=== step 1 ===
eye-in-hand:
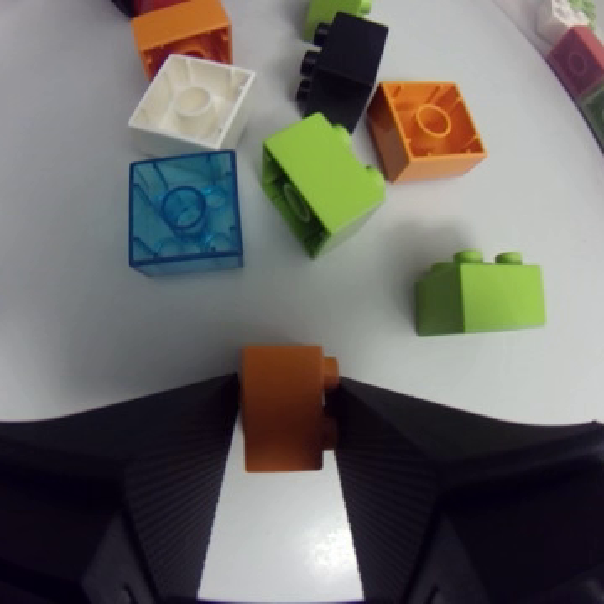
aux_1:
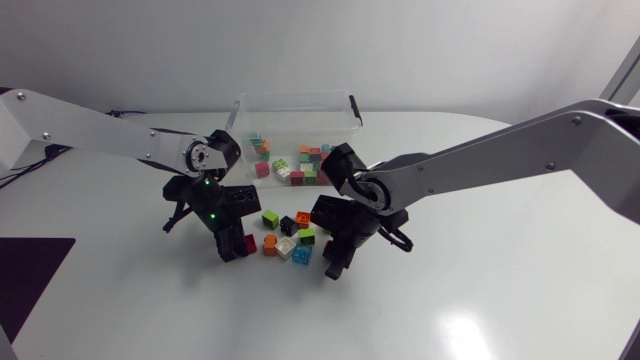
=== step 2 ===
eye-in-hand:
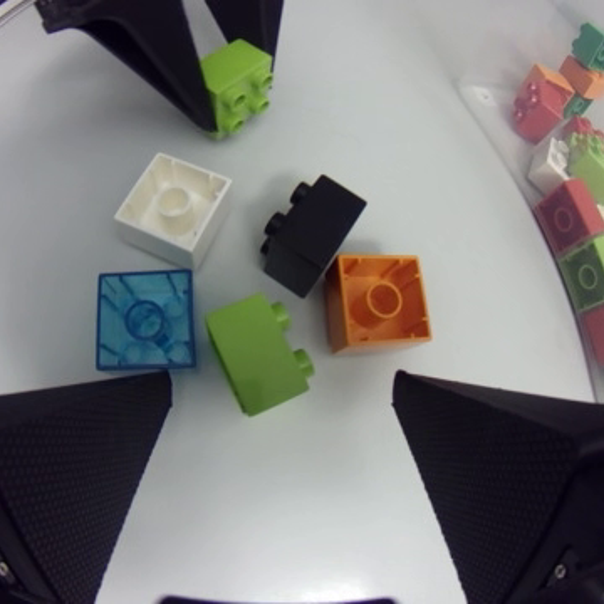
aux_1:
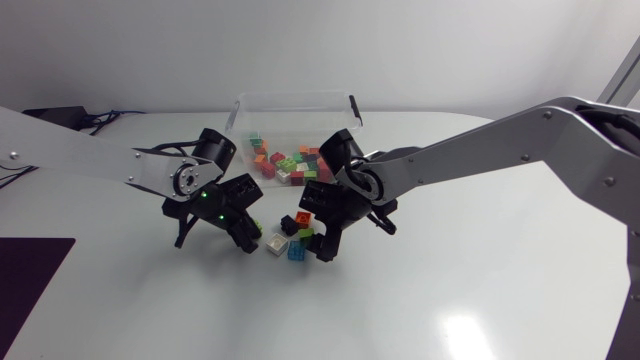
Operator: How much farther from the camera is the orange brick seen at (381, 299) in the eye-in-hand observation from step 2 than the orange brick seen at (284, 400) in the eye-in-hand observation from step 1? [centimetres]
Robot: 4.6 cm.
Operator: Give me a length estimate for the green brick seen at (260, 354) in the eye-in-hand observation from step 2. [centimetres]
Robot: 3.1 cm.
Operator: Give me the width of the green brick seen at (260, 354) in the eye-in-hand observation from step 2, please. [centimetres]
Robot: 2.0 cm.
